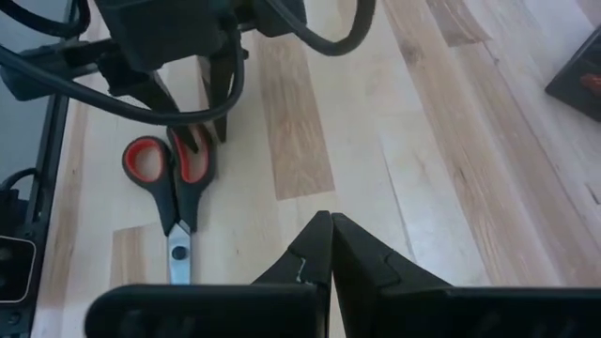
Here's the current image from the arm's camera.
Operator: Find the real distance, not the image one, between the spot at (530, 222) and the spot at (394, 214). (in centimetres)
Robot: 9.4 centimetres
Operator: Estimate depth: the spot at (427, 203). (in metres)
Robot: I'd say 0.225 metres.
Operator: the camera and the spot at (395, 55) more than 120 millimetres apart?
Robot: Yep
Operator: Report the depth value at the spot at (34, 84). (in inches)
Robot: 6.7 inches.
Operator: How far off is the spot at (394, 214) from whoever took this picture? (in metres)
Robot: Around 0.224 metres.
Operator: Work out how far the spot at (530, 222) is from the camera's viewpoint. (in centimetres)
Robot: It's 21.4 centimetres away.
